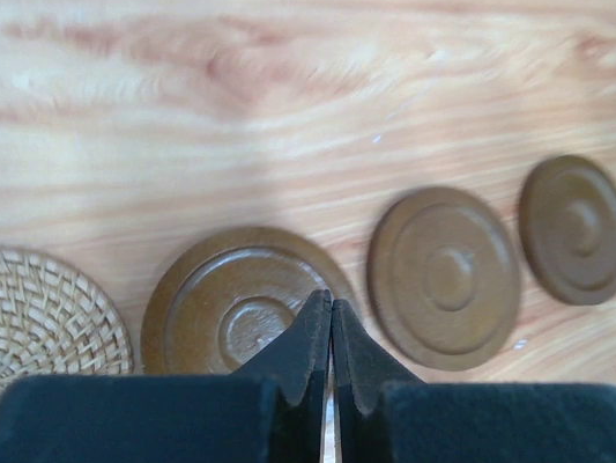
Operator: Give me the depth of pixel (326,130). No need to be exact.
Robot: Approx. 26 centimetres
Operator: What's the range from the camera to pixel (54,14)? No need to be exact.
Robot: Approx. 22 centimetres
Operator: Which one is deeper in the image, pixel (22,298) or pixel (125,53)?
Robot: Pixel (125,53)
Operator: Compute the depth of pixel (276,249) in camera coordinates. No need to be exact.
Robot: Approx. 23 centimetres
Operator: the depth at pixel (321,138)? No need to be exact.
Robot: Approx. 26 centimetres
Operator: Say how far pixel (54,14) is from pixel (276,249). No need to be exact.
Robot: Approx. 15 centimetres
